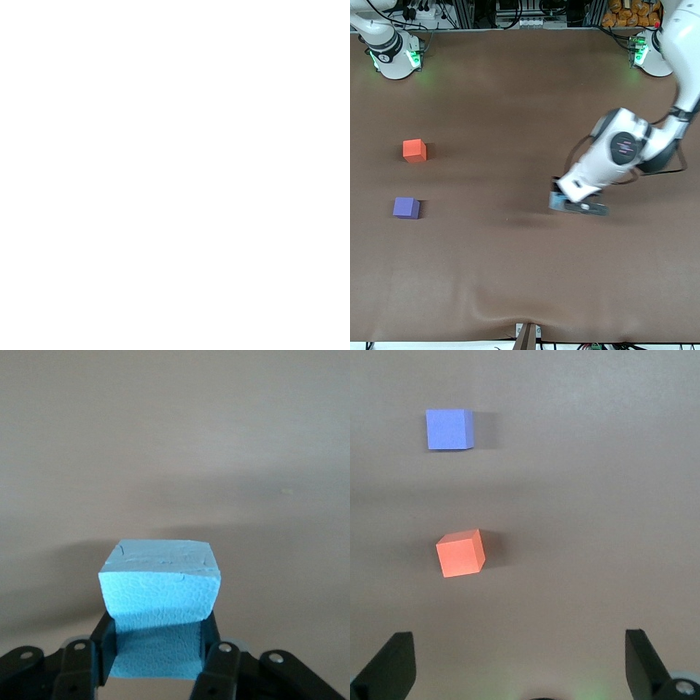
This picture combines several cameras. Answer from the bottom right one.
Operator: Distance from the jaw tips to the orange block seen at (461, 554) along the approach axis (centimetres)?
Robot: 42.5 cm.
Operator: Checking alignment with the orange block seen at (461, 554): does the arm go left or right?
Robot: Left.
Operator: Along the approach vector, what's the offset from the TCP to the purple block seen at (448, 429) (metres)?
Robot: 0.408 m.
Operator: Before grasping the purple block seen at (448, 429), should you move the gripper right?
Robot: Nope.
